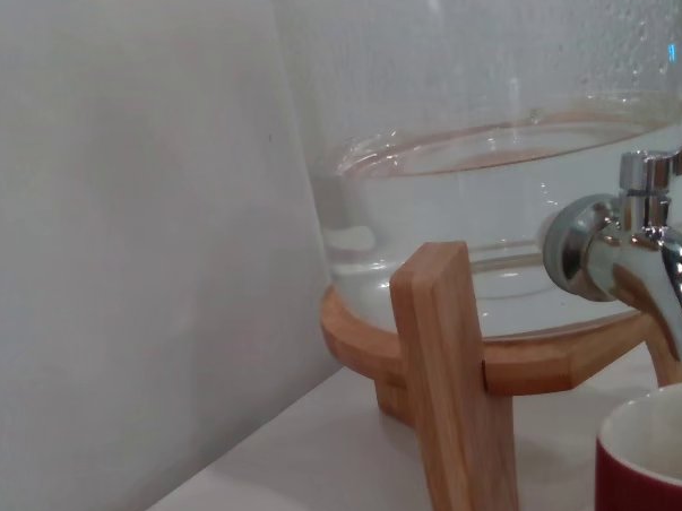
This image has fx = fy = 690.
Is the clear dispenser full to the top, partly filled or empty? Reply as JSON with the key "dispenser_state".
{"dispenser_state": "partly filled"}
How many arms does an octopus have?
An octopus has eight arms.
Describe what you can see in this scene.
A clear drink dispenser holding some clear liquid rests on a wooden stand with a shiny metal tap at its front. Part of a red cup with a white inside shows in the lower right corner. The surface underneath is white, and a plain pale wall is on the left.
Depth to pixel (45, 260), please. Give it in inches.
Roughly 12.0 inches.
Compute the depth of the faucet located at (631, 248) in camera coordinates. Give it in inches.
Roughly 7.9 inches from the viewpoint.
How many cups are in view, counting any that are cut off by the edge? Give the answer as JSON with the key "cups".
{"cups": 1}
